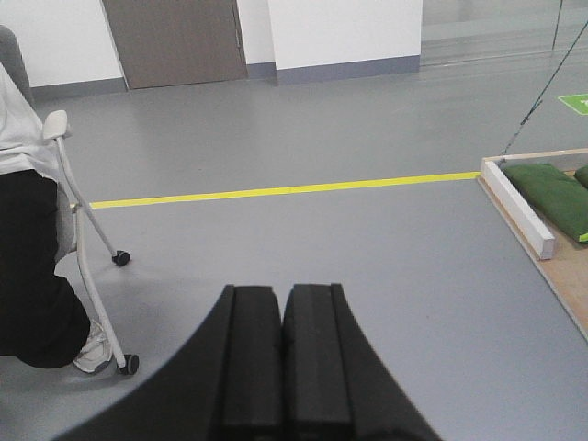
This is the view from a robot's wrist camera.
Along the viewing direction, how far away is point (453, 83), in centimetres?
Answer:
277.4 cm
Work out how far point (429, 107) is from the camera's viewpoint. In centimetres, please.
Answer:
249.5 cm
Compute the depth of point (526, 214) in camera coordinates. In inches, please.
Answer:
56.8 in
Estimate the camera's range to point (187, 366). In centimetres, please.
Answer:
9.3 cm
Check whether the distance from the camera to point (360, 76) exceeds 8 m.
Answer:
no
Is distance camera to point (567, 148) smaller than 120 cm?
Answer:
no
